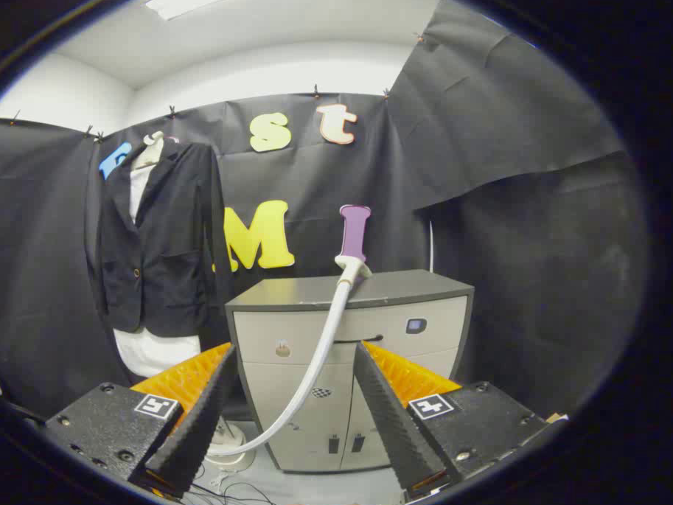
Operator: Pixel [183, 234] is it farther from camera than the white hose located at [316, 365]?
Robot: yes
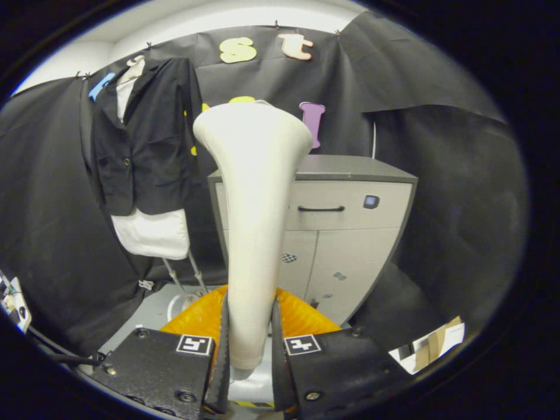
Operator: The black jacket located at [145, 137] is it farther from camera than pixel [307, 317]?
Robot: yes
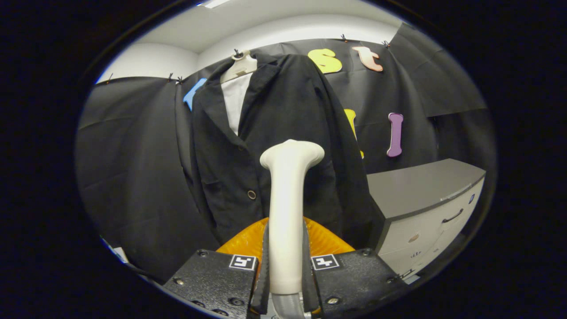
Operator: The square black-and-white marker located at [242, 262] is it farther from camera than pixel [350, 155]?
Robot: no
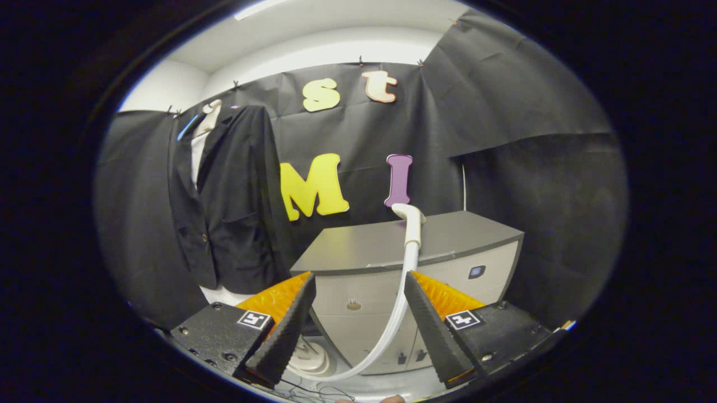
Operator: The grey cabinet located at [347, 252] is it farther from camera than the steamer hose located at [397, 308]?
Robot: yes
